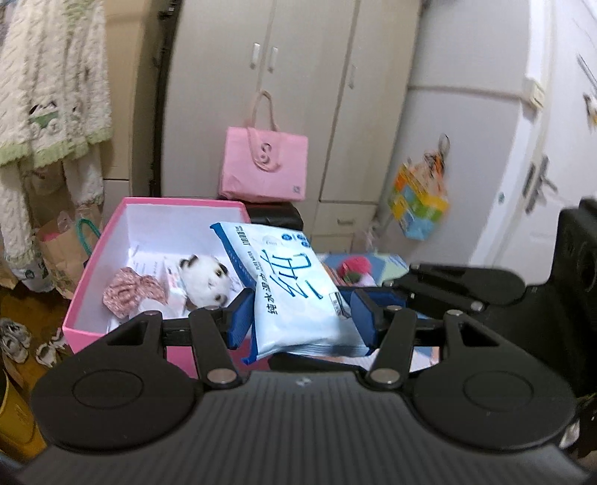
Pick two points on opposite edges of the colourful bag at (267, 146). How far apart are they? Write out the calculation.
Physical size ≈ 31.5 cm
Edges: (225, 143), (307, 149)
Apparent size = √((307 - 225)² + (149 - 143)²) = 82 px
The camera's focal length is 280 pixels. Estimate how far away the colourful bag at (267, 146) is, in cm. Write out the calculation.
Distance = focal length × physical size / apparent size = 280 × 31.5 / 82 = 107.6 cm
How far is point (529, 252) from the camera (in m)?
0.89
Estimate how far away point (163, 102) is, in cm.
90.8
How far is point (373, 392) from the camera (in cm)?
5.1
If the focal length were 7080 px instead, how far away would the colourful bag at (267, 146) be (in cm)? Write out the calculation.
Distance = focal length × physical size / apparent size = 7080 × 31.5 / 82 = 2719.8 cm
